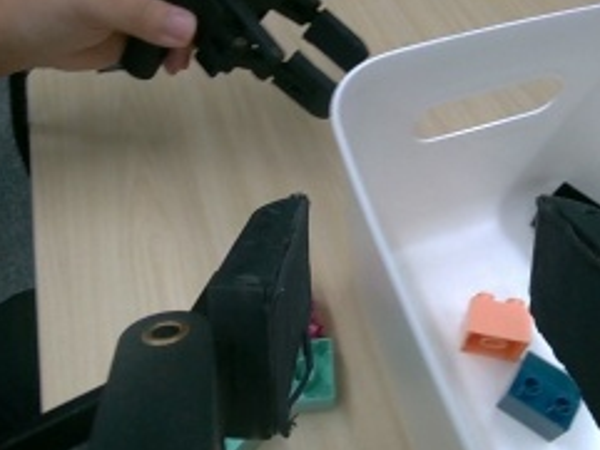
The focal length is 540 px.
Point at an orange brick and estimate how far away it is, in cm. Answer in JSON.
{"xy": [496, 324], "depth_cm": 28.2}
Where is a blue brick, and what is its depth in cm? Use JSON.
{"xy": [543, 396], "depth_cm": 25.8}
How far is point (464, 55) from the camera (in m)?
0.24
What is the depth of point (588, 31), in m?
0.25
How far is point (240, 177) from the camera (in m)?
0.37
